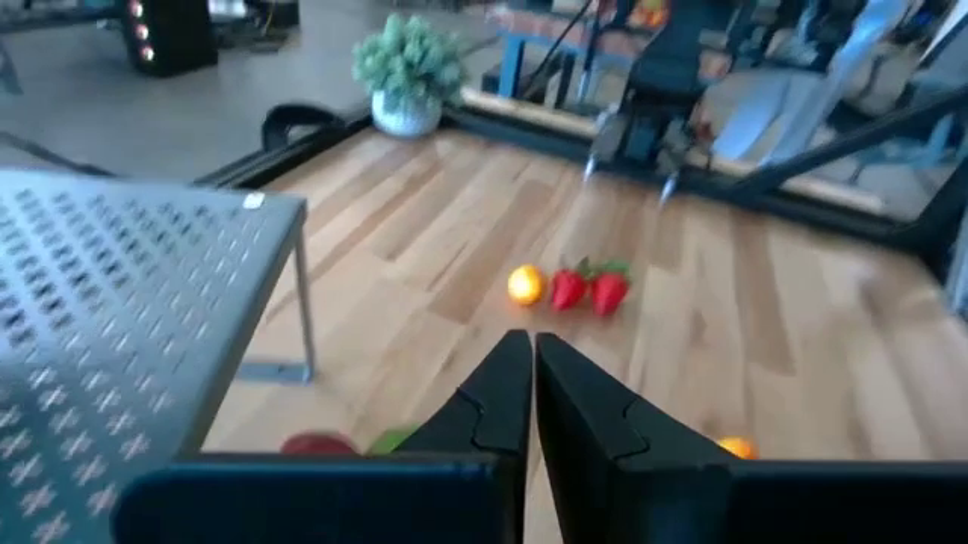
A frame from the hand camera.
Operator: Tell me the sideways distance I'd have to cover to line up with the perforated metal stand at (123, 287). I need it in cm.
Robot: It comes to 15.3 centimeters to the left.
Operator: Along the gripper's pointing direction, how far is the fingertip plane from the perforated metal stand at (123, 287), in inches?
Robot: 3.1 inches in the pointing direction.
